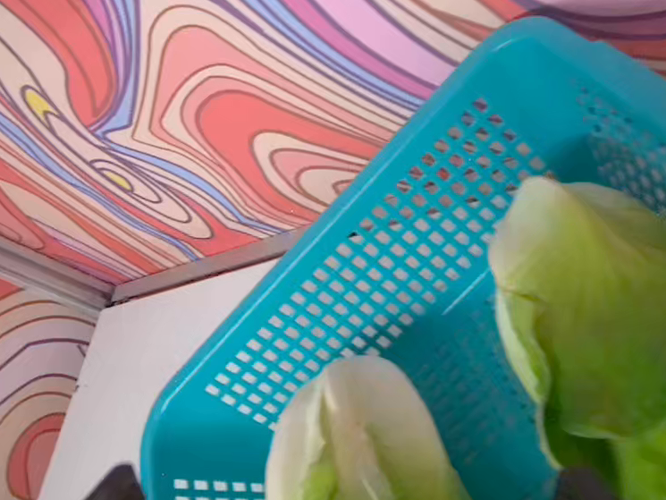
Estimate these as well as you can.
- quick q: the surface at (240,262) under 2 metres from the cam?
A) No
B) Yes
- B) Yes
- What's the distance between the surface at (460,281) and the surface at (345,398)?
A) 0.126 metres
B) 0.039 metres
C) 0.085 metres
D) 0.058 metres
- A) 0.126 metres
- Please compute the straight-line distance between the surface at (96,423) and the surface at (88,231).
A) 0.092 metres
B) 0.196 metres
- B) 0.196 metres
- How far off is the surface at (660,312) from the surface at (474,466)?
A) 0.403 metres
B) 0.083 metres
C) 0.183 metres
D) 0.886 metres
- C) 0.183 metres
